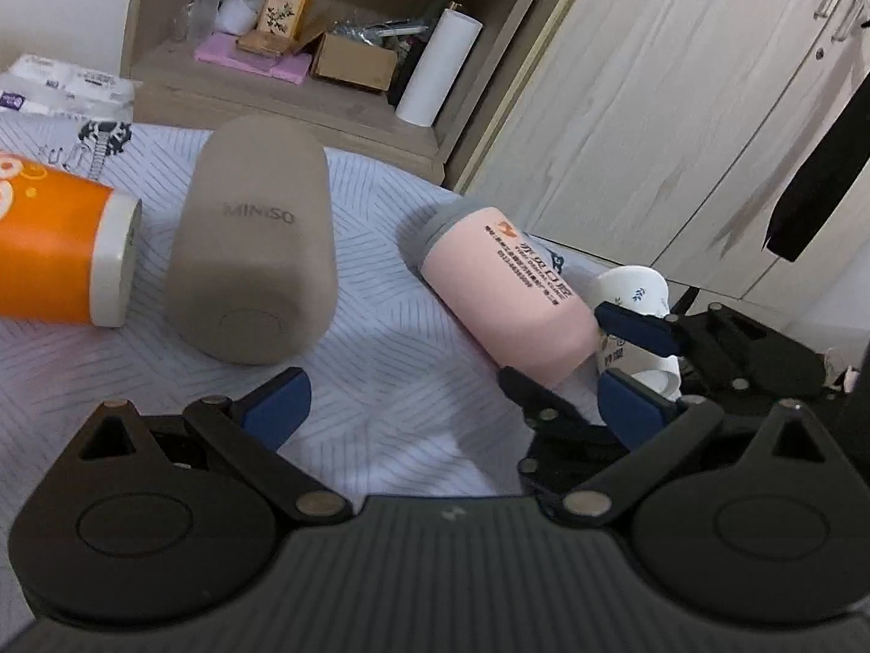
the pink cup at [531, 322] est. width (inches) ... 2.3
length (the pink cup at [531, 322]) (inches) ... 4.7
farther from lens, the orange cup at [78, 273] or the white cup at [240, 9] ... white cup
